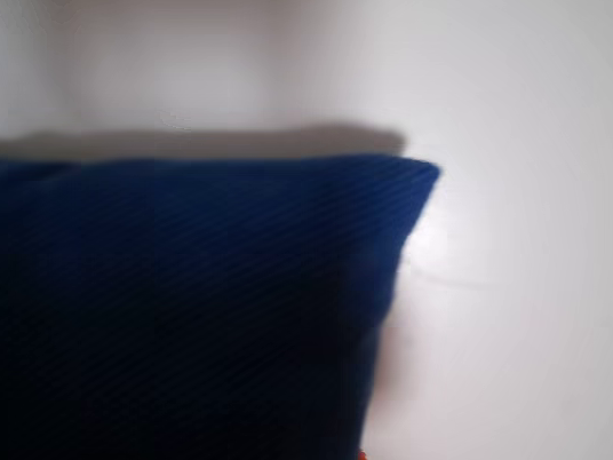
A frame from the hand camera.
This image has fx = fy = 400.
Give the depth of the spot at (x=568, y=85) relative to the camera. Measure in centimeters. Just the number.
12.2
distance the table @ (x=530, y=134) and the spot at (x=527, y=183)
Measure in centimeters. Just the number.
1.6
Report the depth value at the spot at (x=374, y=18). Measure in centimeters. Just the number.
11.6
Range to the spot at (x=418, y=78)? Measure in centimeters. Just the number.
12.1
